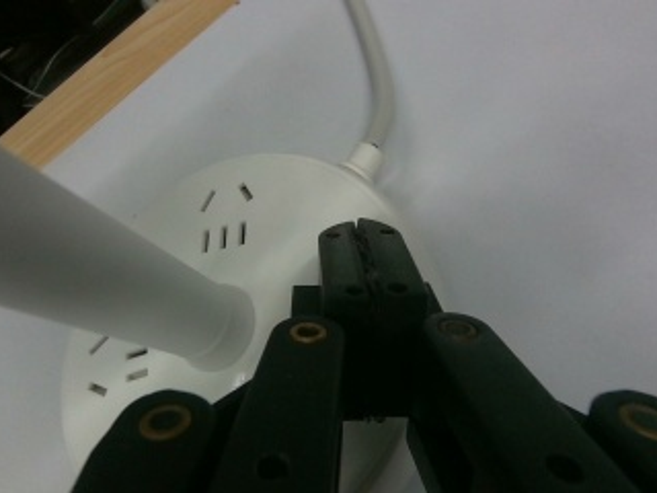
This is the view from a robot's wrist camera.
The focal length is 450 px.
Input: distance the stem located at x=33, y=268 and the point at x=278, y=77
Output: Roughly 15.6 centimetres
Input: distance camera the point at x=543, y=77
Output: Roughly 15.4 centimetres
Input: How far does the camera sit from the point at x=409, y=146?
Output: Roughly 16.2 centimetres
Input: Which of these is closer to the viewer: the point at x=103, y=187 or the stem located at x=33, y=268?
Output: The stem located at x=33, y=268
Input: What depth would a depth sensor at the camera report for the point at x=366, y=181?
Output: Roughly 13.3 centimetres
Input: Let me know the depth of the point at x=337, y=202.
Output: Roughly 12.8 centimetres
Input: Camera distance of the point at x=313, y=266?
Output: Roughly 12.1 centimetres
